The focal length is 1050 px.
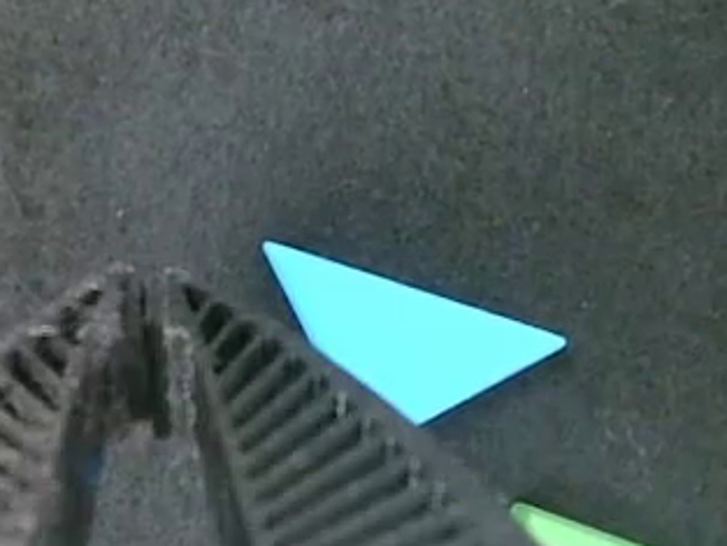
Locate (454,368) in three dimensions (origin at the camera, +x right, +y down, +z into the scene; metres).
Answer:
(0.013, 0.014, 0.163)

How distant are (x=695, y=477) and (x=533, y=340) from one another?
3.8 cm

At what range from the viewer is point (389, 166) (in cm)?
16.8

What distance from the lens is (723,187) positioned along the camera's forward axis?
179 millimetres

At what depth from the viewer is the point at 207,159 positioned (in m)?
0.162

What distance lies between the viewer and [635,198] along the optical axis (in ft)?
0.577

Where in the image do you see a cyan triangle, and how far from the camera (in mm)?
(412, 338), 161 mm

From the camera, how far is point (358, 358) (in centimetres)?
16.0

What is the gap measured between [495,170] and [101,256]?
0.064 m

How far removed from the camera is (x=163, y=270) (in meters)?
0.162

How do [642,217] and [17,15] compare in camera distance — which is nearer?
[17,15]

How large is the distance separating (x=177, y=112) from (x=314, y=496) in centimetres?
8.2

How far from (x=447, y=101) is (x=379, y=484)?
0.285 ft

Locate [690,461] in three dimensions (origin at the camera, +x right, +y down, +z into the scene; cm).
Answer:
(5.1, 2.9, 18.0)

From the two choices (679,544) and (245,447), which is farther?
(679,544)

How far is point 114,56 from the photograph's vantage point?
15.8cm

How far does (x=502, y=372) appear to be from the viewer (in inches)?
6.48

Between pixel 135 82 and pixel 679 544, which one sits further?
pixel 679 544
